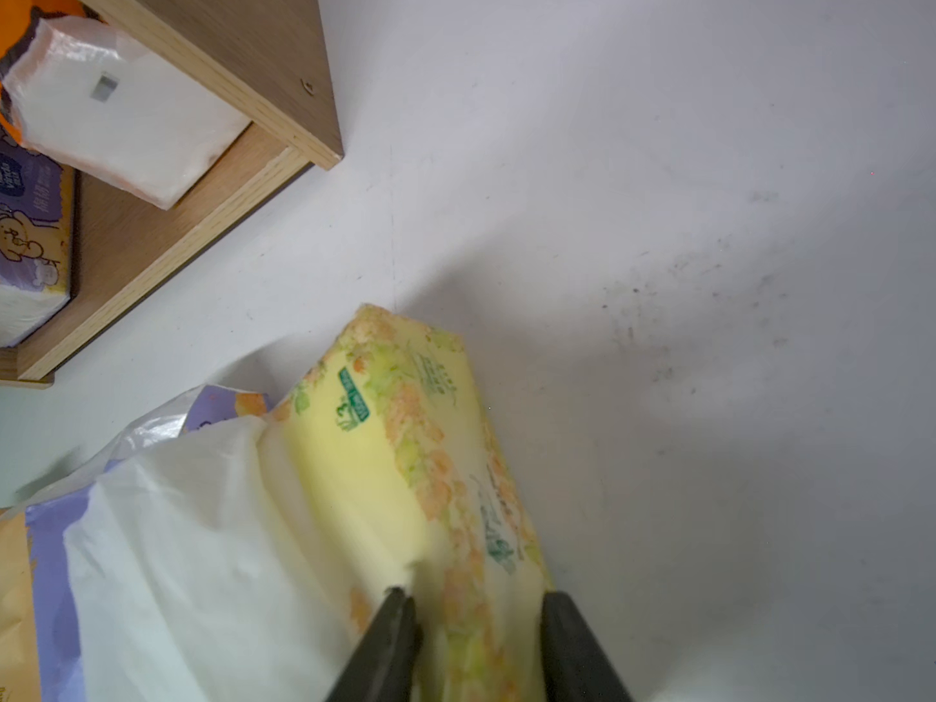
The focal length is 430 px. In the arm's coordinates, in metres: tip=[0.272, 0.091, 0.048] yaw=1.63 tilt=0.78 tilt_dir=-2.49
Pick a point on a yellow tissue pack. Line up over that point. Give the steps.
Yellow tissue pack: pixel (384, 431)
Where the gripper would land: (468, 617)
Offset right in the image: about -0.014 m
Offset up in the image: about 0.038 m
Image right, in the arm's axes = (cos(yaw), sin(yaw)) = (cos(1.63), sin(1.63)) = (-0.059, 0.998)
Image up, in the arm's axes = (-sin(yaw), cos(yaw)) = (-0.998, -0.059)
Move = offset right * image right + offset up * image up = -0.014 * (-0.059, 0.998) + 0.038 * (-0.998, -0.059) = (-0.037, -0.016) m
Target = tip + move = (0.272, 0.091) + (-0.037, -0.016) = (0.235, 0.075) m
Length of the move = sqrt((-0.037)^2 + (-0.016)^2) = 0.040 m
Lined up before moving (within 0.02 m)? 0.040 >= 0.02, so no
